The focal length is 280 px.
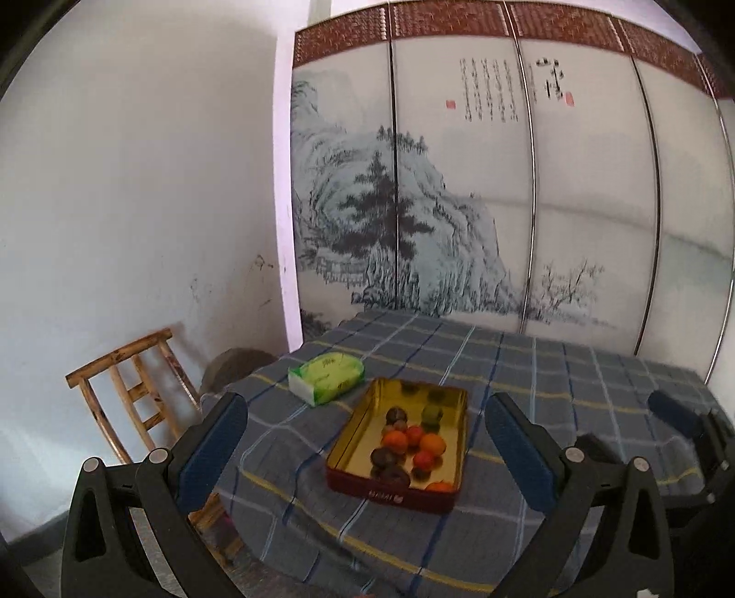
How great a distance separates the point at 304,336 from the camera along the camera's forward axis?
1389 millimetres

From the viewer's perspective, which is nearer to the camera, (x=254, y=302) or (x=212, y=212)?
(x=212, y=212)

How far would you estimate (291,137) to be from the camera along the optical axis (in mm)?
1073

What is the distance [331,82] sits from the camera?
2.974 ft

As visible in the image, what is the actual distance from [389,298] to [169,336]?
0.829 metres

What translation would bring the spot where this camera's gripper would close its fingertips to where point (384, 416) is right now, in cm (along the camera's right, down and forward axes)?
(3.5, 15.2, 35.1)

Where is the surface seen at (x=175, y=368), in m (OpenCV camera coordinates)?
(-0.597, 0.177, 0.734)

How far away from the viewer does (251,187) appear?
1.067m

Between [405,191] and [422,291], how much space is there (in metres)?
0.379

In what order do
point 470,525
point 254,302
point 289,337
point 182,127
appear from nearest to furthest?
point 470,525 → point 182,127 → point 254,302 → point 289,337

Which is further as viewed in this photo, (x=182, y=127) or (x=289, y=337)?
(x=289, y=337)

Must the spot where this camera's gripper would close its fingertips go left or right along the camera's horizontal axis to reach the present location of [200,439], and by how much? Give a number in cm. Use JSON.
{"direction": "left", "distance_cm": 5.0}

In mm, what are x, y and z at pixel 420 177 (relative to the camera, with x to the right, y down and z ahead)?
(197, -482, 916)

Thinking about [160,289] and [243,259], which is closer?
[160,289]

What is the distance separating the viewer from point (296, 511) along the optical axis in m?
0.305

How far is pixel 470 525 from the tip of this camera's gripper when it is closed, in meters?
0.292

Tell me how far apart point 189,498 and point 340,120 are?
122.8cm

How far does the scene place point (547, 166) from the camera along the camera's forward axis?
2.326ft

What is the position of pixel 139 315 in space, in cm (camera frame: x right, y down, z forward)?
(-77.3, 1.0, 74.3)

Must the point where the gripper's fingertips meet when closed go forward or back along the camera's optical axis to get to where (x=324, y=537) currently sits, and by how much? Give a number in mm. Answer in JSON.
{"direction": "forward", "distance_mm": 133}

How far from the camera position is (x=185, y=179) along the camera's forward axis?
79.0cm

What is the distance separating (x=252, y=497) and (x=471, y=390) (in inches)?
17.97

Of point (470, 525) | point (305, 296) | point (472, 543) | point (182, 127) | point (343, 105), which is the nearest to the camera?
point (472, 543)

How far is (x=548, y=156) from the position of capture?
69.4 centimetres

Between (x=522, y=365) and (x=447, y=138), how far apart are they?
0.776 metres

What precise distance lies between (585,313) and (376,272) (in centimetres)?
81.6

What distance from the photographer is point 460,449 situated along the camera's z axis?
0.356 m
